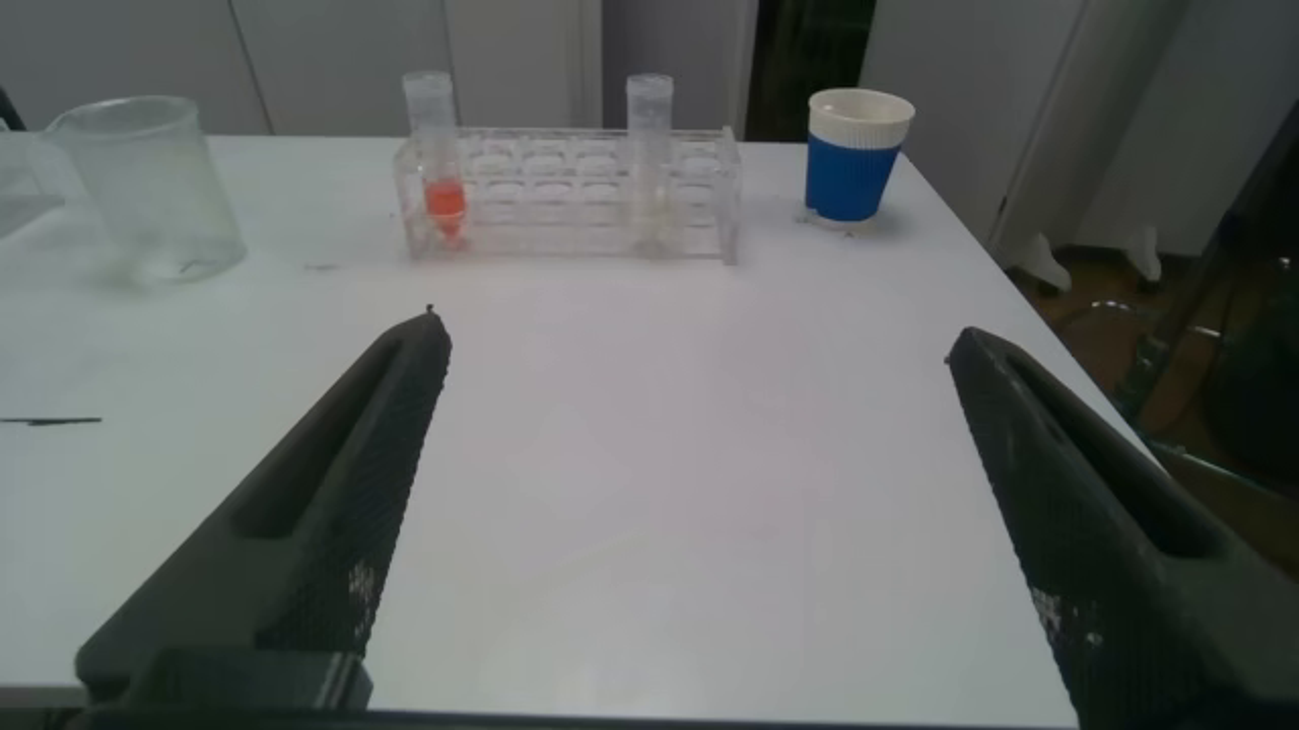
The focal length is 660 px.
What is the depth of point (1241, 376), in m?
1.314
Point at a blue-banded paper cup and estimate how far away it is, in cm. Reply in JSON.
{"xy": [857, 155], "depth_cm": 48.3}
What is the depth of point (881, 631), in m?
0.265
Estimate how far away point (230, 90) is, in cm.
131.1
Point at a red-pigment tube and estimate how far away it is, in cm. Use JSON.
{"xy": [433, 173], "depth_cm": 46.6}
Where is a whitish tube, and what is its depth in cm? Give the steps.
Position in the image: (650, 165)
Edges: (649, 73), (655, 256)
Apparent size = sqrt((655 - 649)^2 + (256 - 73)^2) = 183 px
True size ≈ 12.5 cm
Depth = focal length * true size / apparent size = 660 * 12.5 / 183 = 45.1 cm
